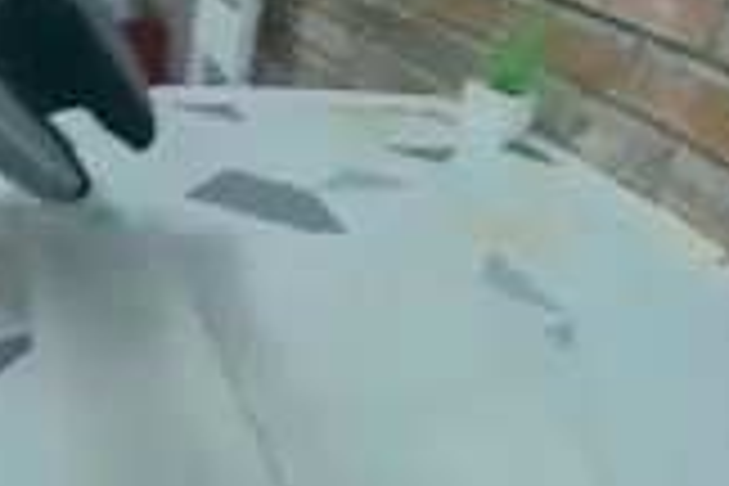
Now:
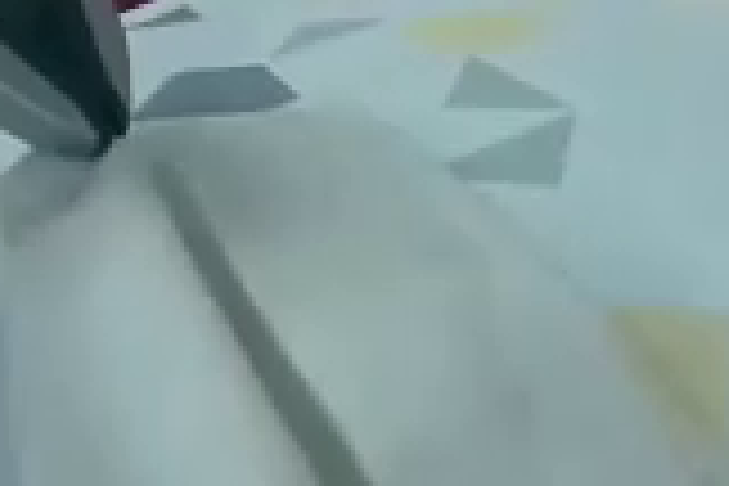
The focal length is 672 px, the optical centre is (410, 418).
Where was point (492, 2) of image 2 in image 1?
[509, 204]
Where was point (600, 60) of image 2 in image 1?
[592, 284]
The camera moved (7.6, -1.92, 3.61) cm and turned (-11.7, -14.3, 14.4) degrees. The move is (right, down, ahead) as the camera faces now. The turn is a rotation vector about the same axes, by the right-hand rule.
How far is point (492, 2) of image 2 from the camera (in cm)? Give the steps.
In image 1: (509, 204)
Lens distortion: too large to triangulate
Depth ≈ 36.6 cm
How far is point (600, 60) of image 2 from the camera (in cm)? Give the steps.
In image 1: (592, 284)
Lens distortion: too large to triangulate
Depth ≈ 29.8 cm
